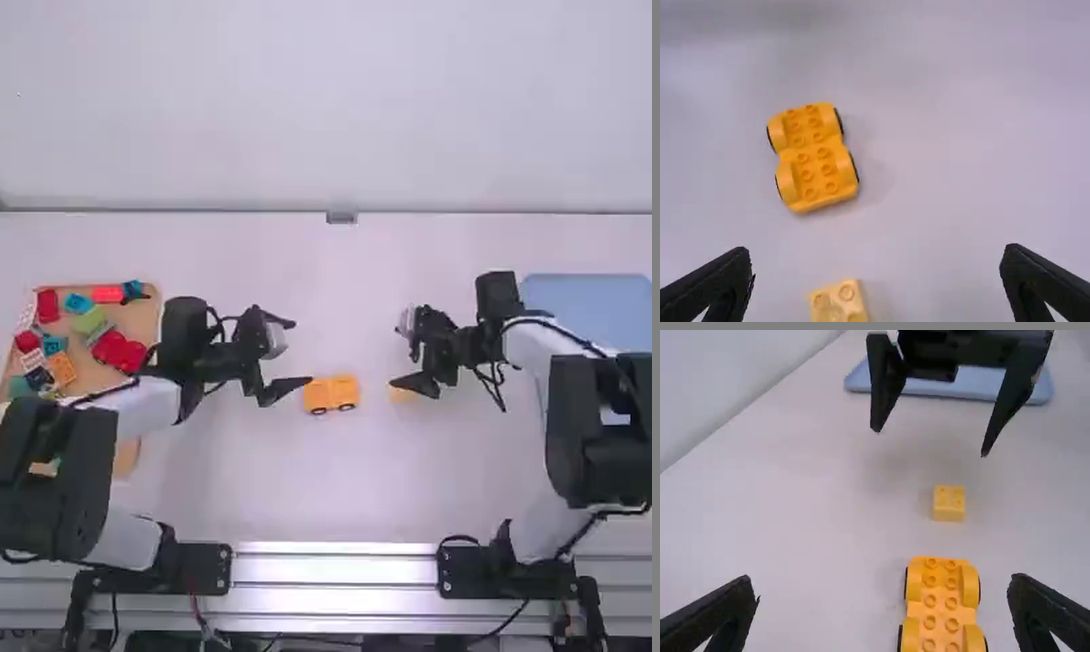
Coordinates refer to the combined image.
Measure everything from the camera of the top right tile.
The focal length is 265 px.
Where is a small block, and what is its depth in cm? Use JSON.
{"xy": [839, 301], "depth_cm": 15.9}
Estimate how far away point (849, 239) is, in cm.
19.8
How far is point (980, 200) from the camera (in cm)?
21.1
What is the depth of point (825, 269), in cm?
18.7
